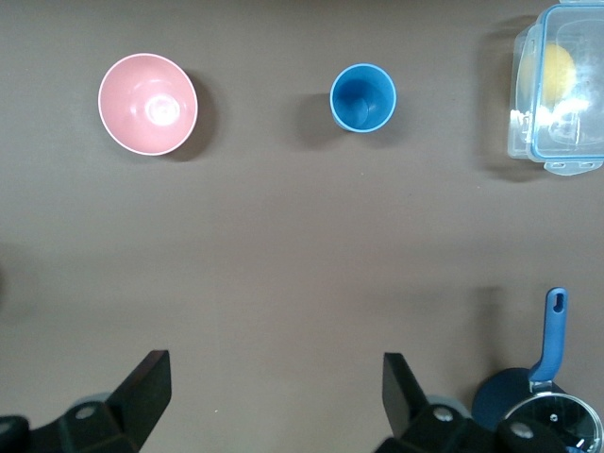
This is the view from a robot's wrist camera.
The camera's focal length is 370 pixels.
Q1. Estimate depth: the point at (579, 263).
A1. About 61.1 cm.

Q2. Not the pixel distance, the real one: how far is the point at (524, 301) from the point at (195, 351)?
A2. About 56.5 cm.

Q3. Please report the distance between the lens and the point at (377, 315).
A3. About 61.4 cm.

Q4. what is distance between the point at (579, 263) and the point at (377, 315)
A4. About 35.4 cm.

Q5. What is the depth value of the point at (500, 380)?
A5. About 61.7 cm.

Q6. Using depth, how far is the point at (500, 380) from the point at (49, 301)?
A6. About 76.6 cm.

